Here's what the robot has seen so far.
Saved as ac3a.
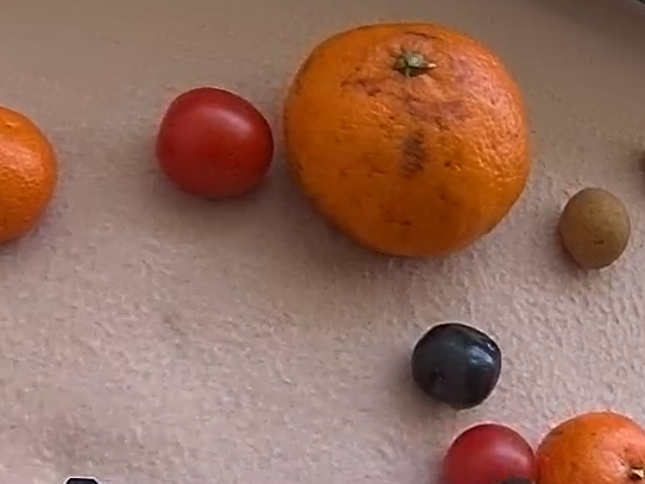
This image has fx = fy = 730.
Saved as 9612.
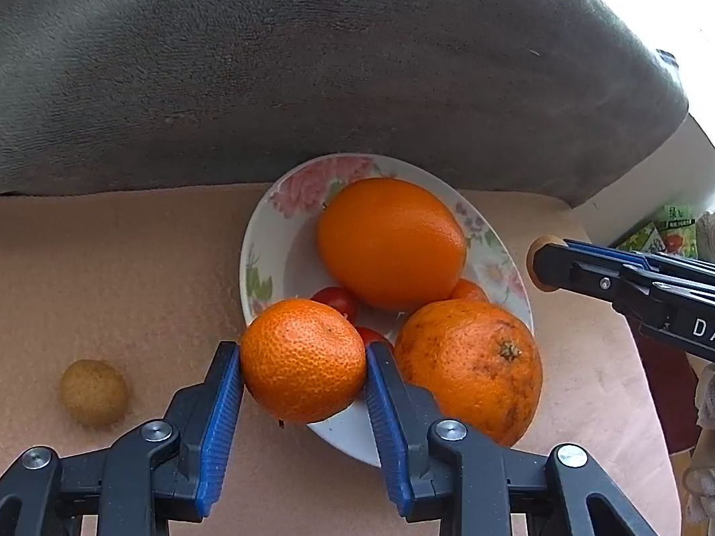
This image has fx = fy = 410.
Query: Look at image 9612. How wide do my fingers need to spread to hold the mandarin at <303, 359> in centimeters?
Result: roughly 3.5 cm
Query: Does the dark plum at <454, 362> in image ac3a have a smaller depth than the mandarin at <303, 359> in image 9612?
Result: no
